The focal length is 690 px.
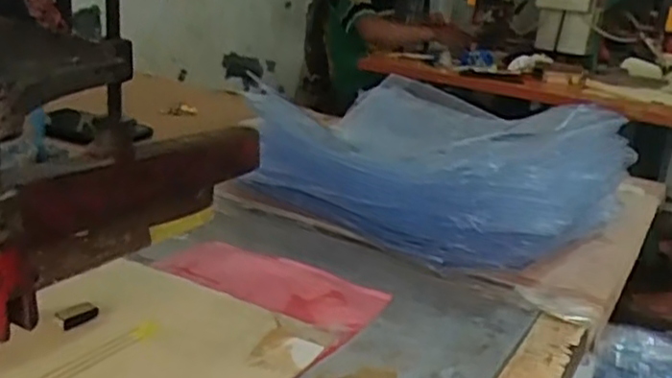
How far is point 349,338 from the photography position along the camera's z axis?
0.461 m

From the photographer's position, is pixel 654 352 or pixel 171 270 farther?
pixel 654 352

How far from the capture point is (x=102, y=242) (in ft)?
1.256

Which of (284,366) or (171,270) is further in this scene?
(171,270)

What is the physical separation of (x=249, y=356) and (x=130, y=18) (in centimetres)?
193.1

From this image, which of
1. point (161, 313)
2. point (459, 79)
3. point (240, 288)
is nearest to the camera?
point (161, 313)

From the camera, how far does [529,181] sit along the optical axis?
541 mm

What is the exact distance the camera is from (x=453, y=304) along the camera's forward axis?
20.67 inches

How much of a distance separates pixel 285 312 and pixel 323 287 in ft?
0.151

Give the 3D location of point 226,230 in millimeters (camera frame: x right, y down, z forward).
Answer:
(-104, 39, 649)

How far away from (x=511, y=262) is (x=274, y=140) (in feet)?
0.819

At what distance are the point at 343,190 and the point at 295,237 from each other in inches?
2.57

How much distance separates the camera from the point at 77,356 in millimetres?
406

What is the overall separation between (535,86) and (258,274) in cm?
206.9

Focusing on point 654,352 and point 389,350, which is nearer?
point 389,350

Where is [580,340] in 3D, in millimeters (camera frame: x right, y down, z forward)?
(177, 109, 497)

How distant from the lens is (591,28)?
2.741 metres

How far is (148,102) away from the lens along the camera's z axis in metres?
1.039

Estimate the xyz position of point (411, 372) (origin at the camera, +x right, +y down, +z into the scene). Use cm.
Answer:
(4.7, 11.4, 42.6)

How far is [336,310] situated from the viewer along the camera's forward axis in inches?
19.39

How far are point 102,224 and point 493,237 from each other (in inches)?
12.16

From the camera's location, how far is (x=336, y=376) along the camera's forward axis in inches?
16.35

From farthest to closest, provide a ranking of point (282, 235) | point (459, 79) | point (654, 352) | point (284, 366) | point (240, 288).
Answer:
point (459, 79)
point (654, 352)
point (282, 235)
point (240, 288)
point (284, 366)
